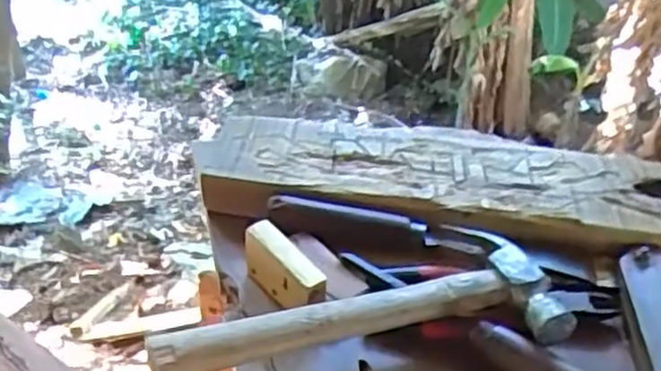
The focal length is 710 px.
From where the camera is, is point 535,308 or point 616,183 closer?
point 535,308

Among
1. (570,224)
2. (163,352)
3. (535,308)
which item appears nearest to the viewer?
(163,352)

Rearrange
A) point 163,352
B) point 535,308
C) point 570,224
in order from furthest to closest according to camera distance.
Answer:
point 570,224
point 535,308
point 163,352

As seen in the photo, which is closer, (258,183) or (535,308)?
(535,308)

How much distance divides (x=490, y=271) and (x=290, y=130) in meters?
0.240

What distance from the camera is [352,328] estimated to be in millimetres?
475

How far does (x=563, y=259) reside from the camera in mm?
592

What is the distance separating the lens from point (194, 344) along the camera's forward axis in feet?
1.448

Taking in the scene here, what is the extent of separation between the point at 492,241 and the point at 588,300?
8.4 centimetres

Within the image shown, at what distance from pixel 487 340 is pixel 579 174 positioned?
225 millimetres

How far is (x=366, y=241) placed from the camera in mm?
583

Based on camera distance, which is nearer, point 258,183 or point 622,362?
point 622,362

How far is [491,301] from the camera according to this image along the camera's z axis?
0.508 metres

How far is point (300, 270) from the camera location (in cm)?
51.0

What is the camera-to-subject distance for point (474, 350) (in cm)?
49.2

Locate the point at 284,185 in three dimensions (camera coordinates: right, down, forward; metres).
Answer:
(-0.039, 0.000, 0.607)

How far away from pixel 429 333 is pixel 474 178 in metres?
0.168

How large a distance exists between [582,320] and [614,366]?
0.130 feet

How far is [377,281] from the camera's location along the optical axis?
21.49 inches

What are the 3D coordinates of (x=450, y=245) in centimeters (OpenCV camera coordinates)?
(9.6, 4.9, 58.1)

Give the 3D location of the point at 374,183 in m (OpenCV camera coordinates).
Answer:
(0.037, -0.001, 0.619)

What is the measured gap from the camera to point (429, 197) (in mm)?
608

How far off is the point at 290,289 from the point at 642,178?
0.337m
